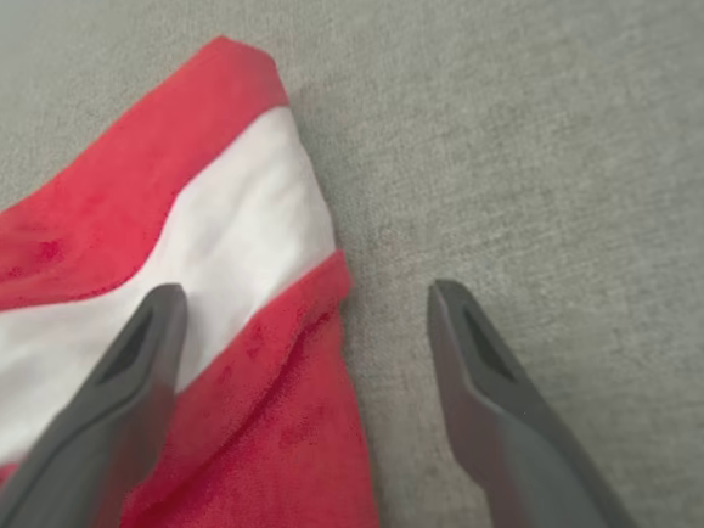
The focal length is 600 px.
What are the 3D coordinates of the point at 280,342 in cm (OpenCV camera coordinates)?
(-1.5, 1.5, 11.5)

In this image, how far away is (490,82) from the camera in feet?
0.43

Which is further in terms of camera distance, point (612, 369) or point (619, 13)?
point (619, 13)

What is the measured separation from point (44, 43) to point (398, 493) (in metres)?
0.27

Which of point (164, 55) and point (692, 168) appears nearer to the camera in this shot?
point (692, 168)

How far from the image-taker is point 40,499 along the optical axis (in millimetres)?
63

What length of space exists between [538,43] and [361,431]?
8.9cm

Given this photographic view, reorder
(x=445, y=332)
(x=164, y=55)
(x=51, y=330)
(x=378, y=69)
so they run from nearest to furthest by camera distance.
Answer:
(x=445, y=332)
(x=51, y=330)
(x=378, y=69)
(x=164, y=55)

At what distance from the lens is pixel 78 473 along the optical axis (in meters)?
0.07

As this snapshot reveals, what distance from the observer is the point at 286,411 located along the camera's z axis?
116 mm

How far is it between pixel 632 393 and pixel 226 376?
6.9cm

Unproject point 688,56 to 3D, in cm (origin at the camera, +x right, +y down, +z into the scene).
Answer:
(6.1, -3.8, 11.3)

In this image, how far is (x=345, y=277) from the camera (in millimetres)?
126

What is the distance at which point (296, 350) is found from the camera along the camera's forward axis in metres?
0.12

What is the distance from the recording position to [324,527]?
107 mm

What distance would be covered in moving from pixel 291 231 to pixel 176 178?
1.20 inches

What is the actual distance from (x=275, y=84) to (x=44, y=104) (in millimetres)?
159

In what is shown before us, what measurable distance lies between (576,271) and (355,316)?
44 mm

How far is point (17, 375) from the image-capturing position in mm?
113

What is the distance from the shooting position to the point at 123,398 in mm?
78

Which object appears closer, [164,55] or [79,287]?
[79,287]

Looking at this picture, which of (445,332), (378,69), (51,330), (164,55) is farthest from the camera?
(164,55)

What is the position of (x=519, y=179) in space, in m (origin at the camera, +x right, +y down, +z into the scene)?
(0.032, -0.017, 0.121)
